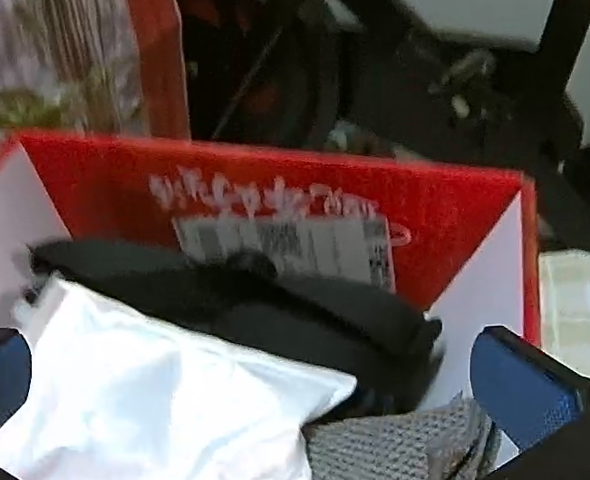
depth reading for the surface at (197, 122): 1234 millimeters
greater camera distance (the surface at (438, 277), the surface at (275, 105)): the surface at (275, 105)
camera proximity the surface at (502, 340) vs the surface at (485, 240): the surface at (502, 340)
the surface at (311, 370) distance from lens: 286 millimeters
